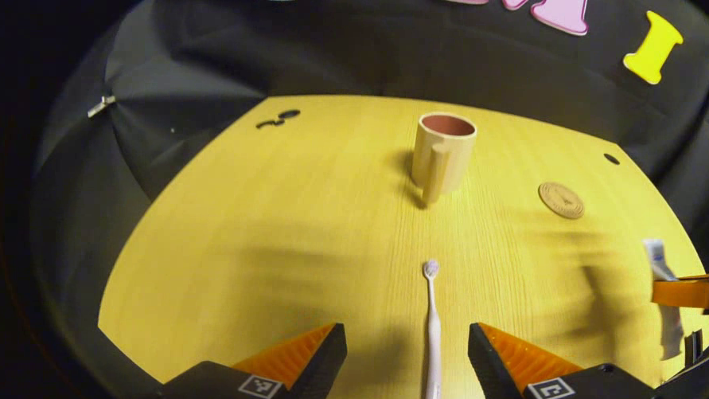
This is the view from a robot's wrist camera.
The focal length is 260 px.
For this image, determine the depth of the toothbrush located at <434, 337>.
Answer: About 186 mm.
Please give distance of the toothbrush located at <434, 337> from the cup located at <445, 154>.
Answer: Straight line: 210 mm.
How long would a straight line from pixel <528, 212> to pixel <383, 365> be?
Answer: Close to 301 mm.
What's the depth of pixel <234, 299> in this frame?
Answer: The camera is 236 mm from pixel <234, 299>.
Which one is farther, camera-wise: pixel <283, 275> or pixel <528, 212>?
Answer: pixel <528, 212>
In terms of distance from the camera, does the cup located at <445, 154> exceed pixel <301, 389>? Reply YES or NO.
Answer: YES.
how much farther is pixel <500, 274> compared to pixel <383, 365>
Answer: Pixel <500, 274> sits 57 mm further back.
